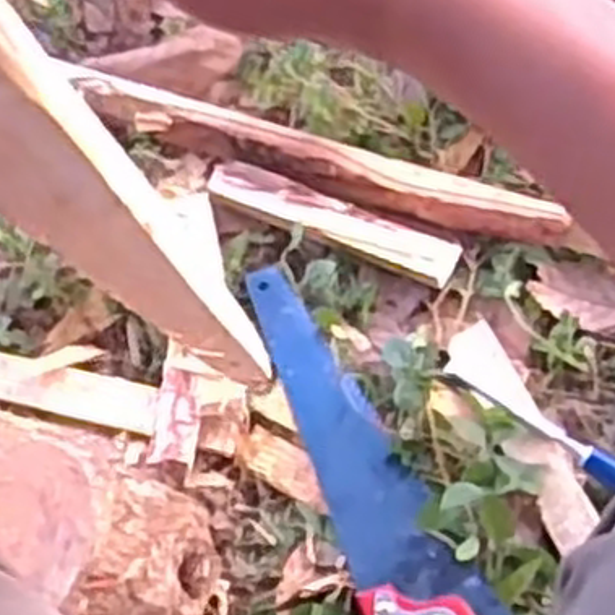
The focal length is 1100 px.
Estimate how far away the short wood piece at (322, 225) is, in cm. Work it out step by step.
Edges: (210, 176), (455, 268)
Physical size: about 21.5 cm
Size in pixels = sqrt((455 - 210)^2 + (268 - 176)^2) = 262 px
Depth = focal length * physical size / size in pixels = 1100 * 21.5 / 262 = 90.3 cm
